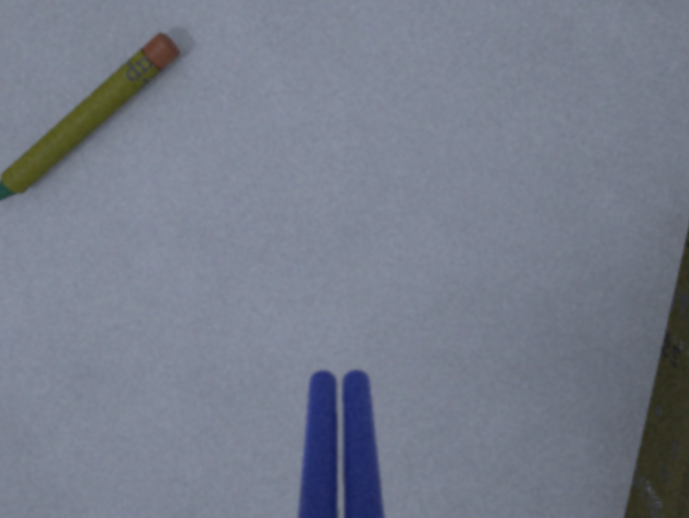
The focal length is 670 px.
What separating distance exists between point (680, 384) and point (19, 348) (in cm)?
27.7

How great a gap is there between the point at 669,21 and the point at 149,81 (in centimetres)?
19.9

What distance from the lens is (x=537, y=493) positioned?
30.7cm

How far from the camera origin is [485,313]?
282 mm

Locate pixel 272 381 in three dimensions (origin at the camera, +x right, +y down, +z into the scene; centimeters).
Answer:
(-3.1, 5.3, 29.5)

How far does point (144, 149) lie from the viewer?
0.27 metres

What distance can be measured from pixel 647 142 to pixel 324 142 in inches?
5.02

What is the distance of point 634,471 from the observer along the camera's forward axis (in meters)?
0.30

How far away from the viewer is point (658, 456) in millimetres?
280

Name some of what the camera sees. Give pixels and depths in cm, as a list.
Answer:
- pen (87, 116): 25.2 cm

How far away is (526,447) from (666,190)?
0.13 meters

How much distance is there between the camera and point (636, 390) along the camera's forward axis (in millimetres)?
290

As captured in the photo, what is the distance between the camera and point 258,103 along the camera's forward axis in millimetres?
260

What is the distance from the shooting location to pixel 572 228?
0.887 feet

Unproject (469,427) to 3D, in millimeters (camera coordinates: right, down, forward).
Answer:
(55, 74, 298)
